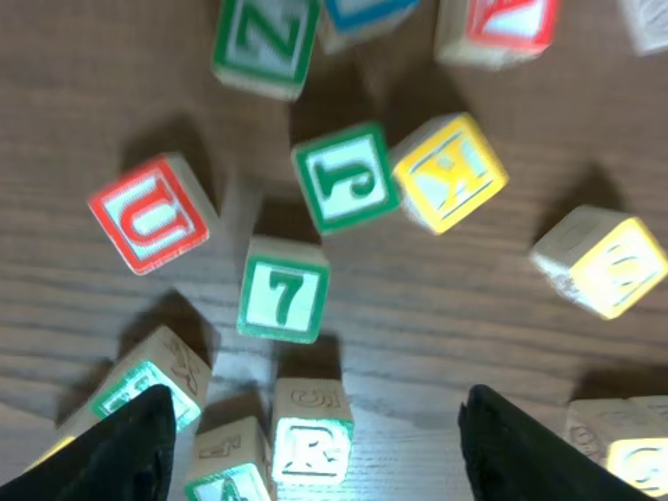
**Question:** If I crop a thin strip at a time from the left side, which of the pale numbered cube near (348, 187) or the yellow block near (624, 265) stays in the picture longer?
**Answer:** the yellow block

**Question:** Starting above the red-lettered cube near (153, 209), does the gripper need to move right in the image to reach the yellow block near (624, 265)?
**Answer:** yes

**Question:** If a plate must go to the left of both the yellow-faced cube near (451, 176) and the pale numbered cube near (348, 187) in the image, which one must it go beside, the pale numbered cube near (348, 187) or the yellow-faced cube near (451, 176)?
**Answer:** the pale numbered cube

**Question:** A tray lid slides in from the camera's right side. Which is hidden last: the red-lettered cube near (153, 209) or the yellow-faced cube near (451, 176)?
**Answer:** the red-lettered cube

